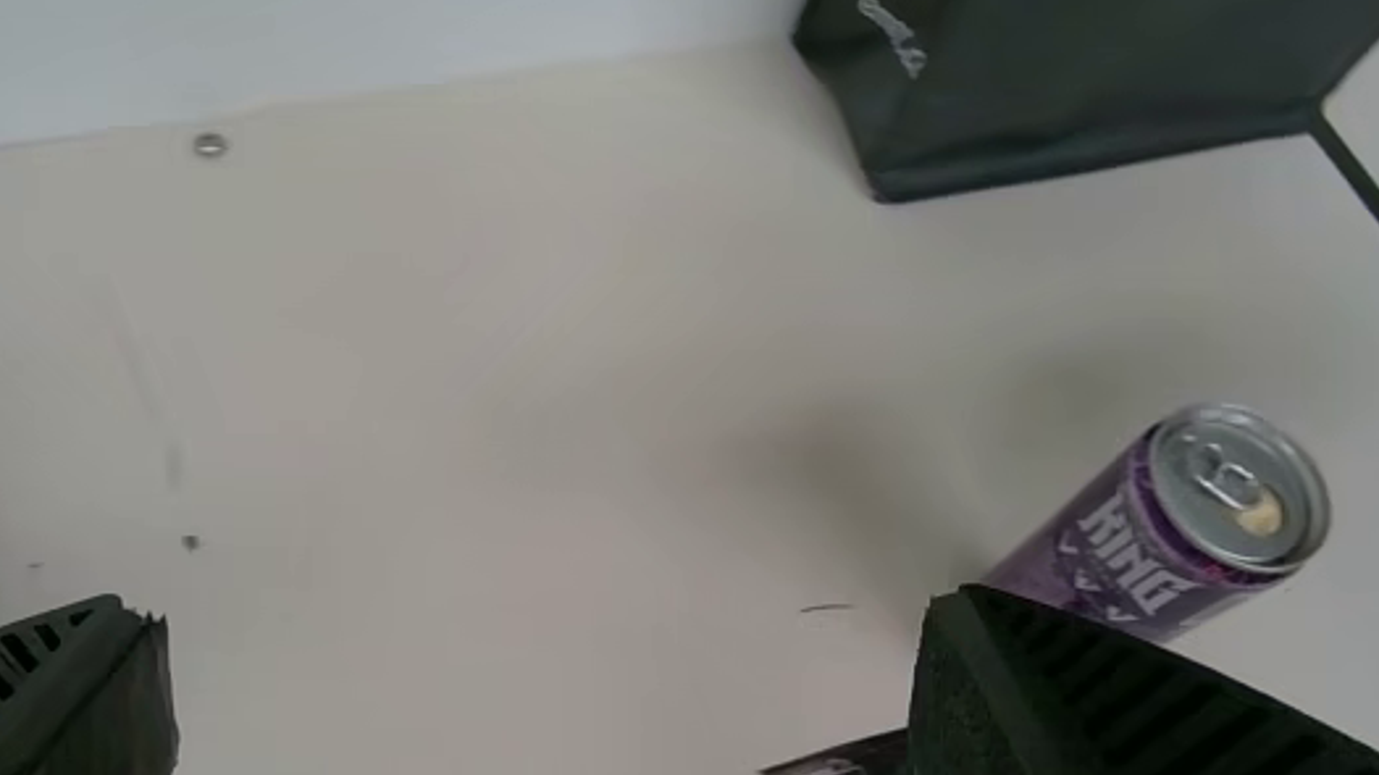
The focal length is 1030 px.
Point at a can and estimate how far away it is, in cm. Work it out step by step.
Pixel: (1170, 529)
Opposite edges: (1103, 468), (1229, 606)
Size in pixels = sqrt((1229 - 1103)^2 + (606 - 468)^2) = 187 px
Actual size ≈ 5.3 cm
Depth = focal length * actual size / size in pixels = 1030 * 5.3 / 187 = 29.2 cm
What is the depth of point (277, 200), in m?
0.474
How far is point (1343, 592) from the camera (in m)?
0.459
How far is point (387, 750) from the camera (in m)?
0.380
